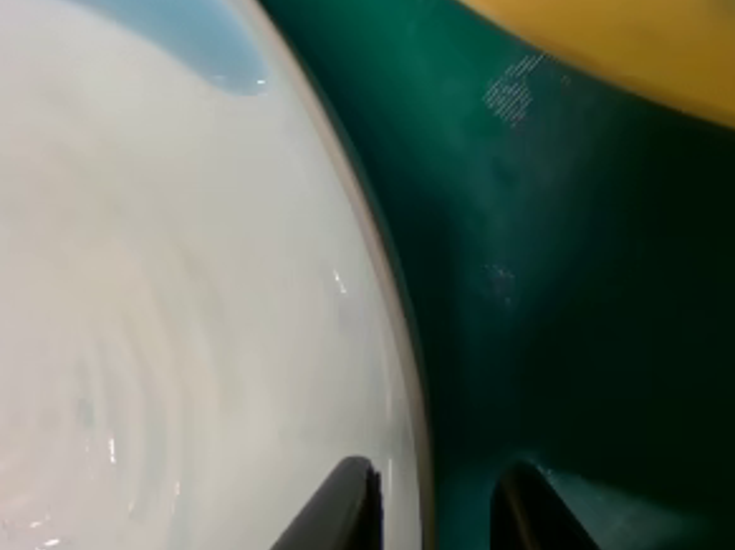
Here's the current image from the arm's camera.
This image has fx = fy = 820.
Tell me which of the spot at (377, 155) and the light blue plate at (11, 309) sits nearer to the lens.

Closer: the spot at (377, 155)

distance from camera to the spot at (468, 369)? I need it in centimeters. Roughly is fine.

11 cm, roughly.

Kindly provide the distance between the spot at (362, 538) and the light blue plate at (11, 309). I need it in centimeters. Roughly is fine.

Looks like 8 cm.

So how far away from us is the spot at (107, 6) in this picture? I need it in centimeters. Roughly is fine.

It's about 12 cm away.

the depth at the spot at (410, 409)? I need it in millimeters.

It's 110 mm away.

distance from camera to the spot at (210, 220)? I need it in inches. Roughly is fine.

5 in, roughly.

